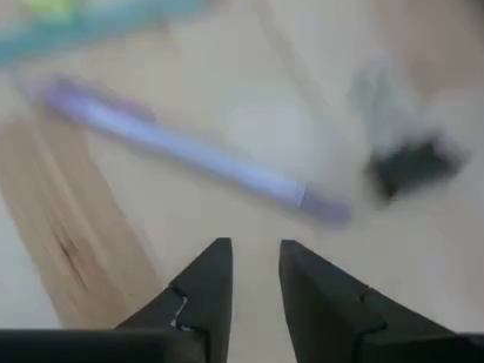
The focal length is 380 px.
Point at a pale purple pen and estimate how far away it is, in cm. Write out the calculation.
Position in the image: (114, 116)
Opposite edges: (41, 88), (349, 211)
Size in pixels = sqrt((349 - 41)^2 + (211 - 88)^2) = 332 px
Actual size ≈ 13.9 cm
Distance from the camera = focal length * actual size / size in pixels = 380 * 13.9 / 332 = 15.9 cm
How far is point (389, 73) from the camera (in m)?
0.172
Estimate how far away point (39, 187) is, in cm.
15.2
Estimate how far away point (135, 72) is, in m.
0.162
